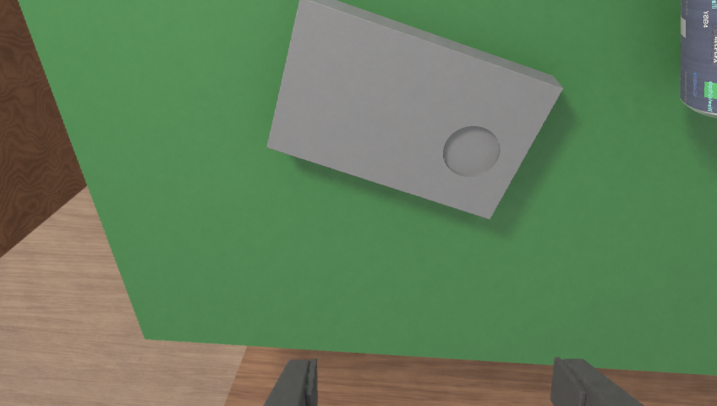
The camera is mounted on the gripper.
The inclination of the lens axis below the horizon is 58°.
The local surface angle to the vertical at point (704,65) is 22°.
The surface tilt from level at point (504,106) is 0°.
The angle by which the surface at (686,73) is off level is 87°.
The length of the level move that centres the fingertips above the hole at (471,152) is 3.8 centimetres.
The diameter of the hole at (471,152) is 3.5 centimetres.
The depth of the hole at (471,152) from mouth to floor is 0.4 centimetres.
